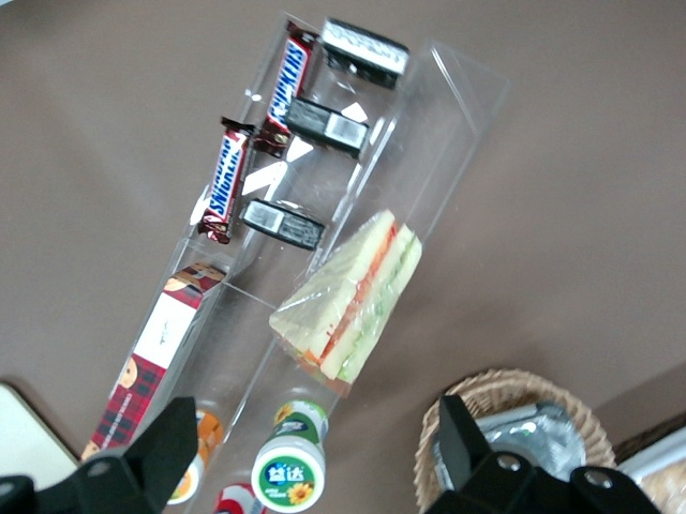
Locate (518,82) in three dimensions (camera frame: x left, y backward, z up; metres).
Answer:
(-0.198, -0.476, 0.203)

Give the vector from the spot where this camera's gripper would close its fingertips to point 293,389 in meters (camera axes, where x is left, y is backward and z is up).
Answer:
(0.061, -0.381, -0.118)

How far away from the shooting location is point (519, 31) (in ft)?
1.534

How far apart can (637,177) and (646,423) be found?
31.6cm

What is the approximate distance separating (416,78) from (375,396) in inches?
15.65

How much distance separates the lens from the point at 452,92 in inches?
18.89

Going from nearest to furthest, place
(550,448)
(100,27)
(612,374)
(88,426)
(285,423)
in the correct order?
1. (285,423)
2. (550,448)
3. (100,27)
4. (612,374)
5. (88,426)

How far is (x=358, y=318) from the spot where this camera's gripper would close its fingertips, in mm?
141

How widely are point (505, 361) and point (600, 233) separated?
19.5 cm

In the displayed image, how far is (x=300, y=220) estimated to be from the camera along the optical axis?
0.371 m

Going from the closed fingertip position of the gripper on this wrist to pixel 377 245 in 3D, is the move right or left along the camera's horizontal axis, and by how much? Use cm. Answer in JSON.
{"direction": "right", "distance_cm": 3.4}

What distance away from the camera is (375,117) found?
1.595 ft

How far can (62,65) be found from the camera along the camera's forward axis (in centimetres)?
49.6

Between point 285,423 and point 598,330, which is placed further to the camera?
point 598,330

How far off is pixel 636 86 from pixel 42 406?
0.858 m

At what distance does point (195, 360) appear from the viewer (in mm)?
534

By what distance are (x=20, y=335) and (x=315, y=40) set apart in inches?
21.20

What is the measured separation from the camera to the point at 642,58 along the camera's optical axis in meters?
0.466

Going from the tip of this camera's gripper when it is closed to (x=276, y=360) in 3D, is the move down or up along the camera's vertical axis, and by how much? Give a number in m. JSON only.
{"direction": "down", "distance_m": 0.079}

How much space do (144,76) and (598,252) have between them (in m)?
0.591

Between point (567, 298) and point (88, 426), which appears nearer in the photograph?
point (567, 298)

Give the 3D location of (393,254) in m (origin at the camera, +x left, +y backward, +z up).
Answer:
(-0.037, -0.336, 0.003)

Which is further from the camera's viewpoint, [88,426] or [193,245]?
[88,426]

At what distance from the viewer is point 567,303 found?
510 millimetres

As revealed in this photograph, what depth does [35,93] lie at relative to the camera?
1.647 feet

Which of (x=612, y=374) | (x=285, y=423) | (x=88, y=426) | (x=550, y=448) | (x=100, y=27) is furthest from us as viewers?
(x=88, y=426)

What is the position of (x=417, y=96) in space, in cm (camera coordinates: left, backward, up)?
(-8.2, -48.2, 18.8)
